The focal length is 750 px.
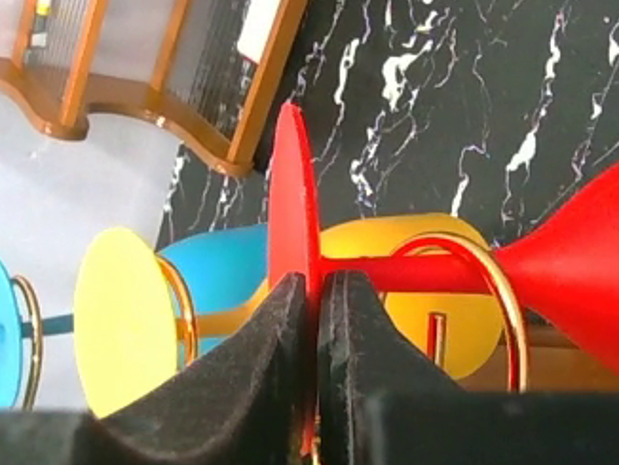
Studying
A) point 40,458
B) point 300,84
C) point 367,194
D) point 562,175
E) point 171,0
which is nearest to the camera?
point 40,458

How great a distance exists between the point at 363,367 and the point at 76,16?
0.566m

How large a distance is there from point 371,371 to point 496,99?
404 mm

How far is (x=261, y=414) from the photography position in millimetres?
84

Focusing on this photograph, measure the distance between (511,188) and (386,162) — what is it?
11.1cm

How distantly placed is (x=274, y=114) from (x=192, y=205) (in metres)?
0.157

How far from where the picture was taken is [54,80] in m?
0.619

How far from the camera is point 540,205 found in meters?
0.444

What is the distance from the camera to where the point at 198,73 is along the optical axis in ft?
2.386

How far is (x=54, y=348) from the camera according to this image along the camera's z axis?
86.3 centimetres

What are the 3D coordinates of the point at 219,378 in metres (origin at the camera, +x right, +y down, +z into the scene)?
(-0.011, 0.017, 0.091)

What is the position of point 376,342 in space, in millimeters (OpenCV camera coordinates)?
(9, 15, 103)

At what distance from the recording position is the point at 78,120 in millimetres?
584

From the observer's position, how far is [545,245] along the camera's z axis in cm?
16.6

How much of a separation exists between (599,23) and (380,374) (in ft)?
1.252

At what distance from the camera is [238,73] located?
2.215ft

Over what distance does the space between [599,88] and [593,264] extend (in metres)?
0.289

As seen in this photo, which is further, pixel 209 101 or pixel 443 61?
pixel 209 101

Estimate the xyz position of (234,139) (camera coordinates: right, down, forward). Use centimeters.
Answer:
(-6.3, -7.9, 63.5)

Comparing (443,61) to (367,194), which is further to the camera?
(367,194)

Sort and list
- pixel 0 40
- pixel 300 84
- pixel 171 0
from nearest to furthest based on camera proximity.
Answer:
pixel 300 84 < pixel 0 40 < pixel 171 0

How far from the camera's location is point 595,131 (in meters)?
0.414
